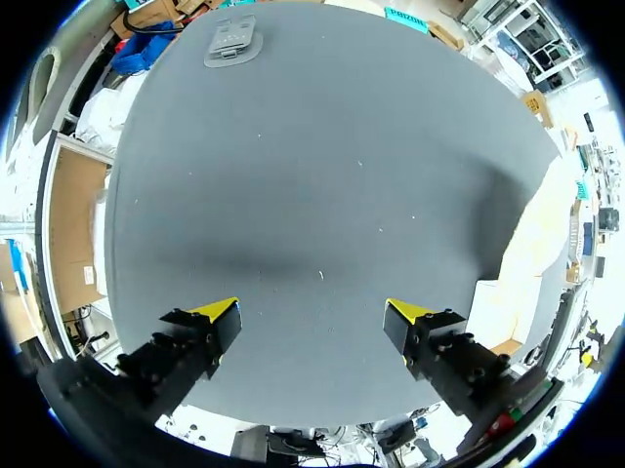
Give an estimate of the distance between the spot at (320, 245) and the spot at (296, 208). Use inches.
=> 1.6 in
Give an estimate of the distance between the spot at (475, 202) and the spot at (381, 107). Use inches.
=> 6.7 in
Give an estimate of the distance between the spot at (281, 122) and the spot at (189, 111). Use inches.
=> 4.6 in
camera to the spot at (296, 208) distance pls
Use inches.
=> 7.5 in
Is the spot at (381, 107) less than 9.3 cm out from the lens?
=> no
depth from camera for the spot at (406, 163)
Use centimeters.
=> 20.1 cm
